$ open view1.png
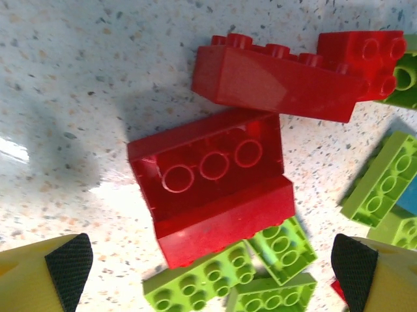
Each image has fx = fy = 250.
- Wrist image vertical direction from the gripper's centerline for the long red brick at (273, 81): up
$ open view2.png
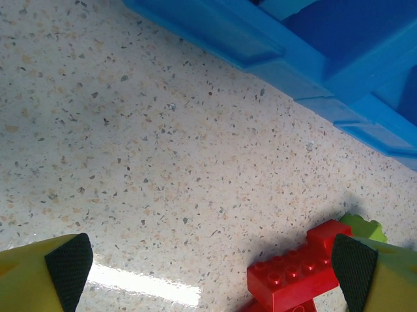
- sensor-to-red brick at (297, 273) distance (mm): 182
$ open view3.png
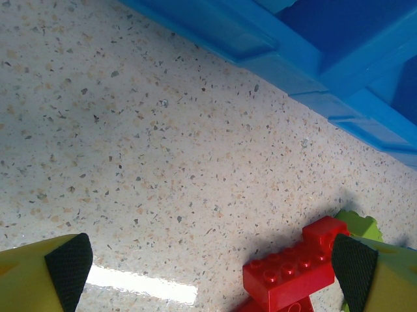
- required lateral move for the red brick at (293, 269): right
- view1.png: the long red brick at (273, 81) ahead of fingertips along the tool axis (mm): 26
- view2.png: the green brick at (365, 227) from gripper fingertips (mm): 181
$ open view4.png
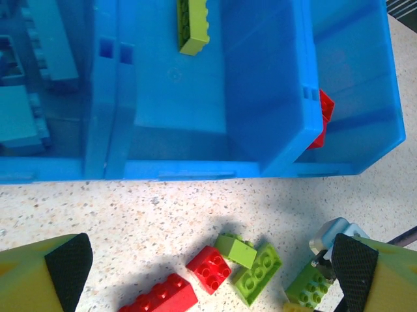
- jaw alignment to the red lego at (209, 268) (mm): left by 2 / down by 136
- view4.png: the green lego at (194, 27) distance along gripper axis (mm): 221
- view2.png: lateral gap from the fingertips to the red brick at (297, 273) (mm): right by 62
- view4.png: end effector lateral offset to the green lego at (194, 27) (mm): left by 20
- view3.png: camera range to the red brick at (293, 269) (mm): 181
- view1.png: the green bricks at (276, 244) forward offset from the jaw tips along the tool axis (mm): 50
